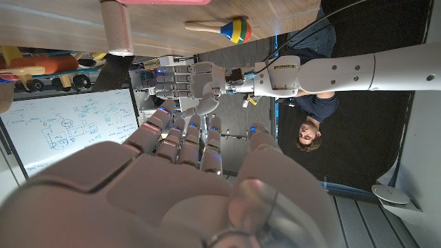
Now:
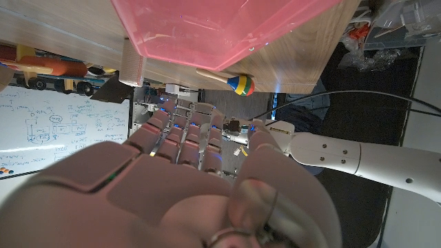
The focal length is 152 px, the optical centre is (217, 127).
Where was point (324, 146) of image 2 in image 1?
[334, 67]
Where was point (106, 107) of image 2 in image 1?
[109, 101]
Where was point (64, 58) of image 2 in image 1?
[51, 54]
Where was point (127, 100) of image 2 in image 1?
[127, 90]
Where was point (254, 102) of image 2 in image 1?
[253, 57]
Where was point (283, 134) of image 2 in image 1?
[289, 69]
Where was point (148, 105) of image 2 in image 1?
[148, 89]
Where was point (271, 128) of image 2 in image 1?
[275, 67]
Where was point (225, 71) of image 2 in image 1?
[216, 18]
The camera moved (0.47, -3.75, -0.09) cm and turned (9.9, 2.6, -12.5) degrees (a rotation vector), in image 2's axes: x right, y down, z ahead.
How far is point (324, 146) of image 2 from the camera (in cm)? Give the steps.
Match in image 1: (334, 67)
Lens distortion: small, but non-square pixels can throw off triangulation
Depth ≈ 31.1 cm
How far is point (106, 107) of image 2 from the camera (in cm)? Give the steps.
Match in image 1: (109, 101)
Lens distortion: small
With the camera's turn undone = (109, 101) rotated by (-9.9, -2.6, 12.5) degrees = (107, 103)
Shift in y = 103 - 107 = -4 px, too small to triangulate
Depth ≈ 174.8 cm
